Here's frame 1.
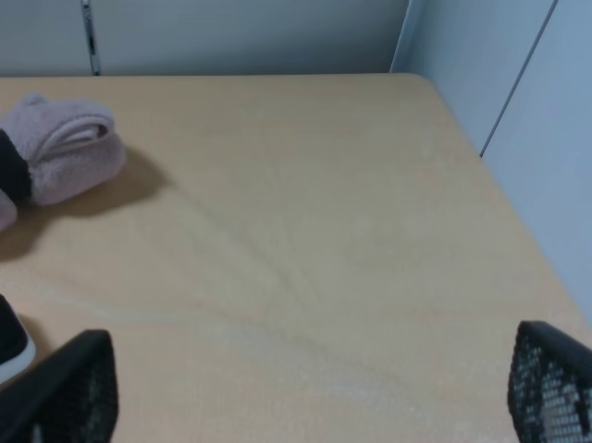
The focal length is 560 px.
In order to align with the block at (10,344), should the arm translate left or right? left
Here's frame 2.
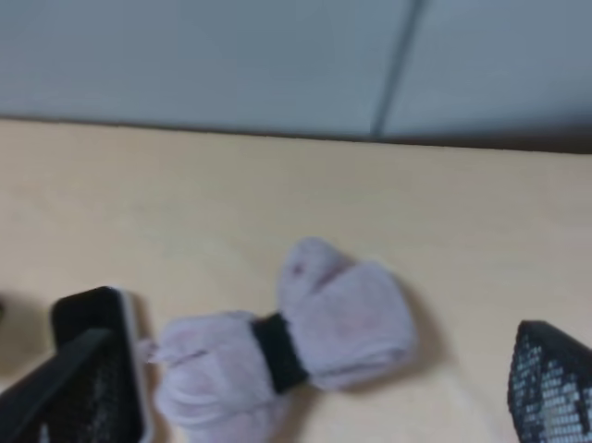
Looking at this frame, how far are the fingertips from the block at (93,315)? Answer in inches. ~14.7 inches
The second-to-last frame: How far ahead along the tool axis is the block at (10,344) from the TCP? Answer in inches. ~8.8 inches
